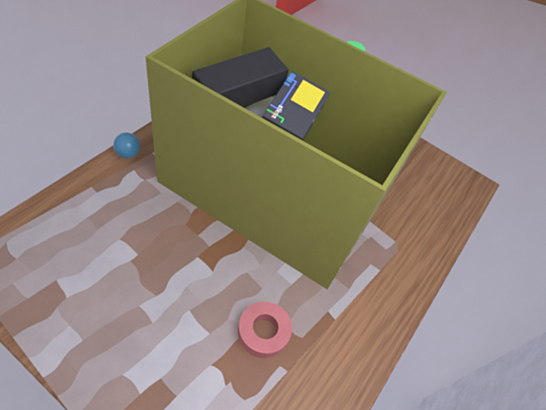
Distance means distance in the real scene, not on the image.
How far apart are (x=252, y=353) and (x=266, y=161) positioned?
0.23m

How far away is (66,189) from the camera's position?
2.061 ft

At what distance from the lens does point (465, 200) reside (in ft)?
2.43

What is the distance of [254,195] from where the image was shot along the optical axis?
54.3cm

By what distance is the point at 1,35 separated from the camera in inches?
84.44

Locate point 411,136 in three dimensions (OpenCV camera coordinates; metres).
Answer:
(0.191, -0.094, 0.597)

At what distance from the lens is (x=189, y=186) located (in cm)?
61.6

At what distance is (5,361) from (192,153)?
1.13 m

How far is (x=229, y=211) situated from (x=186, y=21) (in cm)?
217.6

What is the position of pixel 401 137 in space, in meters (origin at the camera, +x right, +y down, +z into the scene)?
(0.180, -0.094, 0.608)

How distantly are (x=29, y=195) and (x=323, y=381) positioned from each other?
59.02 inches

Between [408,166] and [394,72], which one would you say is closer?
[394,72]

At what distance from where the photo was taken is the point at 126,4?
2467 mm

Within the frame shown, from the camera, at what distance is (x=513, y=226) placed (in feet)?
6.29

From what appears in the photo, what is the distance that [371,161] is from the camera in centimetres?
66.5

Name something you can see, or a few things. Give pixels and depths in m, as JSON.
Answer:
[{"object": "ball", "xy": [127, 145], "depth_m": 0.651}, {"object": "box", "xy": [296, 106], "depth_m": 0.544}, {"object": "block", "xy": [245, 77], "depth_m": 0.535}]

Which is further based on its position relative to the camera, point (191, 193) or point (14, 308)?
point (191, 193)

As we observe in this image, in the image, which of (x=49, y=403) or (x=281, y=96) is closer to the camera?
(x=281, y=96)
